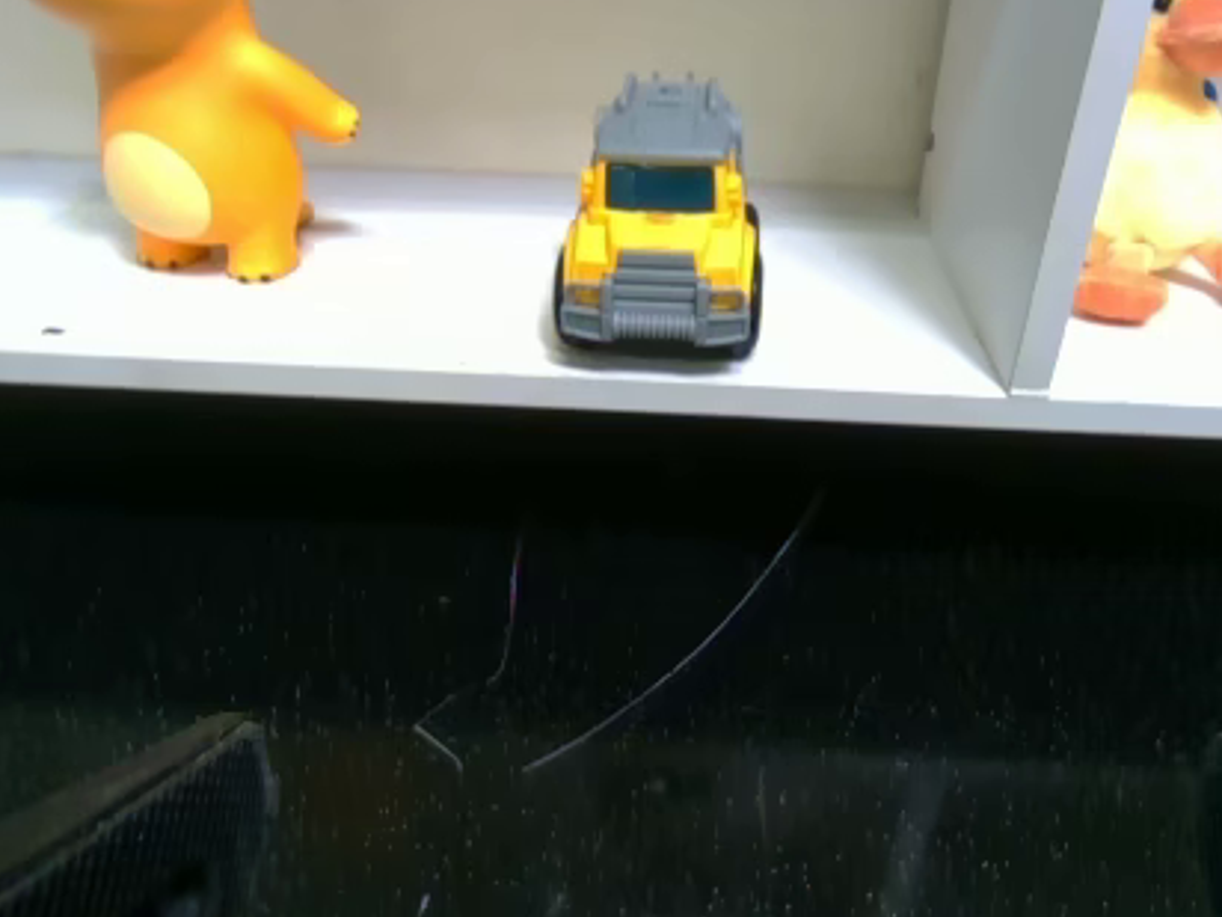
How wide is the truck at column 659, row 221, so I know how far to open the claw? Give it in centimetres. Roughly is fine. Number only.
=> 5
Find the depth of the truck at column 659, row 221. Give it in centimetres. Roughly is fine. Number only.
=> 28
